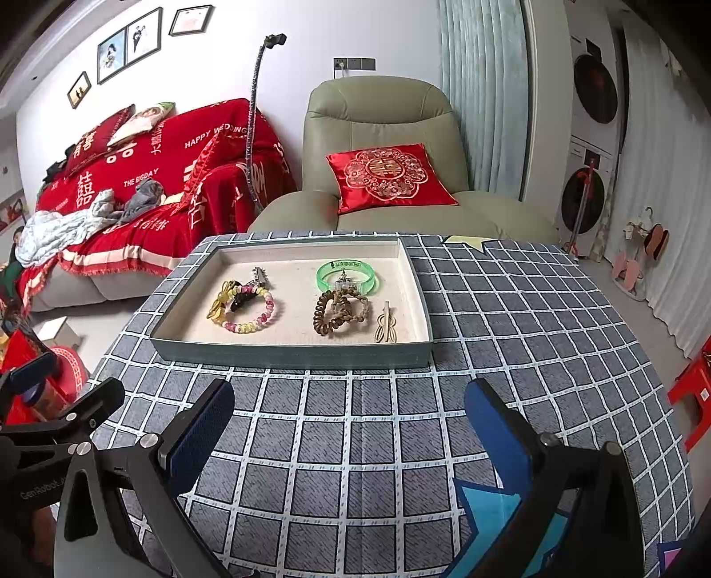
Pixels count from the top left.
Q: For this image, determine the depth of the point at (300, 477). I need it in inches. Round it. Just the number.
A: 7
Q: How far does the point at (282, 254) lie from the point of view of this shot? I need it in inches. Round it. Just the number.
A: 16
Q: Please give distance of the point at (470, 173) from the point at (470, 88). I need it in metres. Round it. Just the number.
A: 0.48
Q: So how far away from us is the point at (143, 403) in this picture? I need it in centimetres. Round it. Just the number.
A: 21
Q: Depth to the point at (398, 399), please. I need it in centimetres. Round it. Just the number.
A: 22
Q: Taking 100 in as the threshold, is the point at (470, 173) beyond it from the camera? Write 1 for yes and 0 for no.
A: 0
